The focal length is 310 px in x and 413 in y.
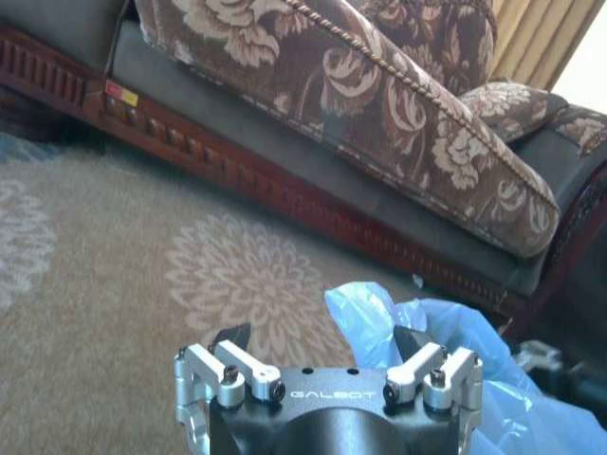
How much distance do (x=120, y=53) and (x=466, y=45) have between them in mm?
1449

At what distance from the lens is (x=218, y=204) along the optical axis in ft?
2.753

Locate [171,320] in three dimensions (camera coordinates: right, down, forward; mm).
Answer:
(-226, 112, 507)

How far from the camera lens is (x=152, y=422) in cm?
38.9

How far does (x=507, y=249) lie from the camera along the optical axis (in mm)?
1010

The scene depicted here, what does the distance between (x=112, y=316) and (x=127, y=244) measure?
0.143 meters

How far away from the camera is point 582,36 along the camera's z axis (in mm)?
2408

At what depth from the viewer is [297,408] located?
11.9 centimetres

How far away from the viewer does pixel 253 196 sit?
30.18 inches

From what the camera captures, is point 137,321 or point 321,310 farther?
point 321,310

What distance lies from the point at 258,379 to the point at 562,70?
333.2 cm

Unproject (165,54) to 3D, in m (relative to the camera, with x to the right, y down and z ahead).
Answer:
(-0.260, -0.239, 0.559)

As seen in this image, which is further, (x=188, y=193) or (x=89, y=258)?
(x=188, y=193)

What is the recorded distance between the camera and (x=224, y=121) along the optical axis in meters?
0.693

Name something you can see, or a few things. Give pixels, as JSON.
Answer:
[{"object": "bag", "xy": [465, 340]}]

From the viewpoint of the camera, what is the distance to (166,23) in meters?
0.526

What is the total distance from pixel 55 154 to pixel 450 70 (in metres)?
1.482

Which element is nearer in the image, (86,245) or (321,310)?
(86,245)
